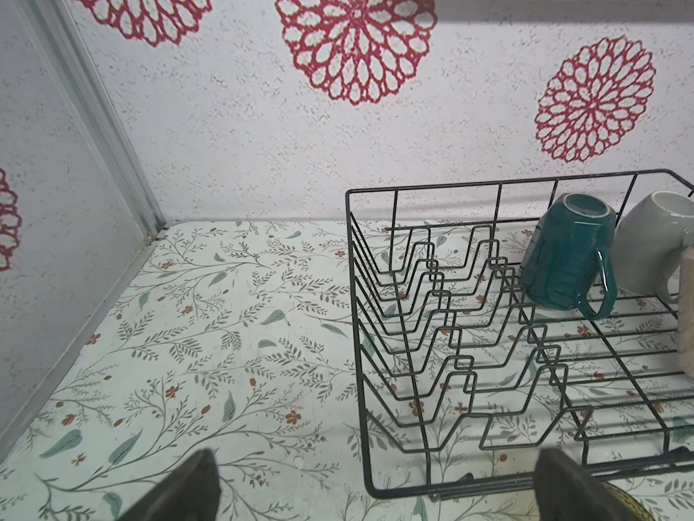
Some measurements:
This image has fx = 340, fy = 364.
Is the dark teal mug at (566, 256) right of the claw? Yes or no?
Yes

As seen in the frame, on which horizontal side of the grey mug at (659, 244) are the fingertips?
Left

